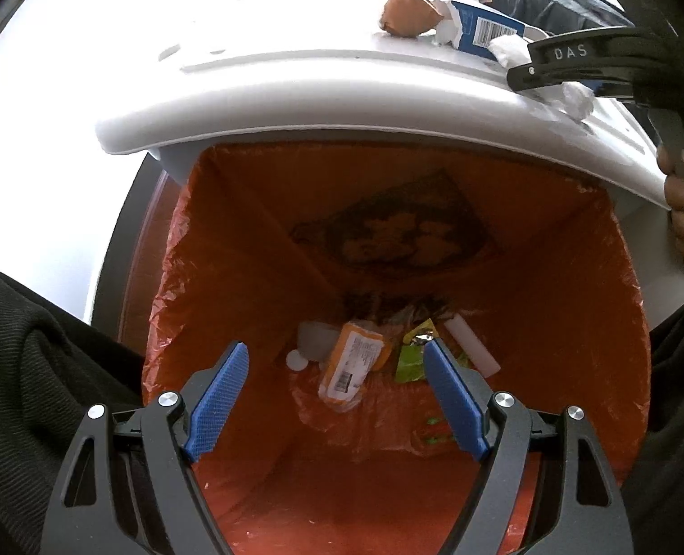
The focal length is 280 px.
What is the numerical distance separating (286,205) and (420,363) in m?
0.282

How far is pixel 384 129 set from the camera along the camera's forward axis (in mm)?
128

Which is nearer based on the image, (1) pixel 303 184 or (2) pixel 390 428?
(1) pixel 303 184

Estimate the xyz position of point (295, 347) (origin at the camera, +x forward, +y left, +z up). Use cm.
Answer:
(37.6, 6.5, -9.8)

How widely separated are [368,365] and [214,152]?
0.310 m

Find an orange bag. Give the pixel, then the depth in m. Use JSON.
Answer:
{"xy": [561, 297], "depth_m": 0.227}

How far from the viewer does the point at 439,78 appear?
117 millimetres

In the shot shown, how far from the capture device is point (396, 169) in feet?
0.574

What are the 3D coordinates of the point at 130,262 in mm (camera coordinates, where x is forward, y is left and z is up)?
(435, 422, 28)

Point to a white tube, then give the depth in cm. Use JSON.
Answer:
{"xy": [471, 351], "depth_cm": 37.7}

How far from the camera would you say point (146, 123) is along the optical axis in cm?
11.6

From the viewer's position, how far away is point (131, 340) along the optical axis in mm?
396

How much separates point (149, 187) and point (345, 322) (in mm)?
515

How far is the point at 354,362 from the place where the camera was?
0.364 m

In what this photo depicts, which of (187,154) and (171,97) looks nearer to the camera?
(171,97)

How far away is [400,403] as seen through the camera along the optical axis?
36.0cm

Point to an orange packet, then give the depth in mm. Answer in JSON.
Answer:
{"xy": [354, 364], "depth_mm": 363}

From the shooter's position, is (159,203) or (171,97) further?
(159,203)

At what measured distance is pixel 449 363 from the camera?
0.092m

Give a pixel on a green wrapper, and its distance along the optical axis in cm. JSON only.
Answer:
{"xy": [410, 364], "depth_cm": 36.7}

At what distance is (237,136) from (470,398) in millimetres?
185
